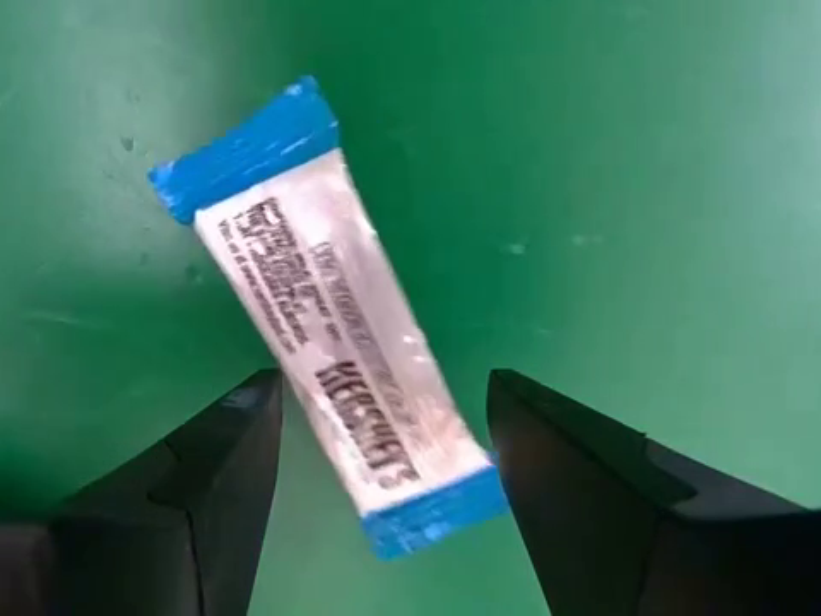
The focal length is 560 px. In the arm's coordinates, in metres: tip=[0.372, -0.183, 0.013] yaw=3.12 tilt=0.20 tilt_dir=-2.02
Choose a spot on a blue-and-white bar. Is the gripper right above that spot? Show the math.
Blue-and-white bar: pixel (334, 325)
Spot straight below the gripper: (398, 397)
Offset right in the image ~ -0.013 m
Offset up in the image ~ 0.016 m
Image right, in the arm's axes = (cos(yaw), sin(yaw)) = (cos(3.12), sin(3.12)) = (-1.000, 0.022)
Image up, in the arm's axes = (-sin(yaw), cos(yaw)) = (-0.022, -1.000)
Move = offset right * image right + offset up * image up = -0.013 * (-1.000, 0.022) + 0.016 * (-0.022, -1.000) = (0.013, -0.016) m
Target = tip + move = (0.372, -0.183) + (0.013, -0.016) = (0.385, -0.199) m
Length of the move = sqrt(0.013**2 + (-0.016)**2) = 0.021 m
Lined up (within 0.02 m)? 0.021 >= 0.02, so no
